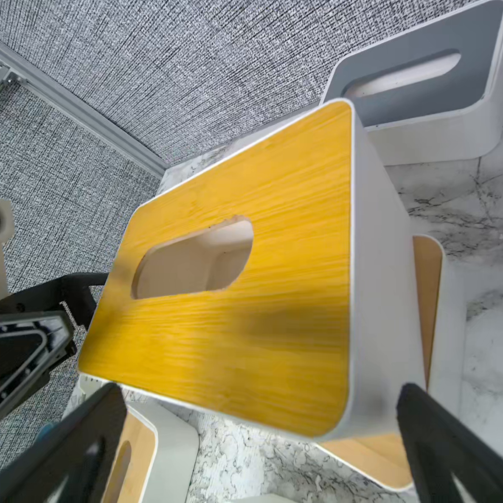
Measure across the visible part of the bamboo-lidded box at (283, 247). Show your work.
Real size ≈ 12.4 cm
Edge pixels: (239, 418), (321, 105)
Size in the image = sqrt((321 - 239)^2 + (418 - 105)^2) = 324 px
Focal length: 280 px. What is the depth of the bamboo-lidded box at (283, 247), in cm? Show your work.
Distance from the camera = focal length * real size / size in the image = 280 * 12.4 / 324 = 10.7 cm
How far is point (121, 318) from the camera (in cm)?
18.0
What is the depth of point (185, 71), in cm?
54.1
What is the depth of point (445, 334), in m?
0.170
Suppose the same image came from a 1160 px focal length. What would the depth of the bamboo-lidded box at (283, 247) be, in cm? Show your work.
Distance from the camera = focal length * real size / size in the image = 1160 * 12.4 / 324 = 44.4 cm
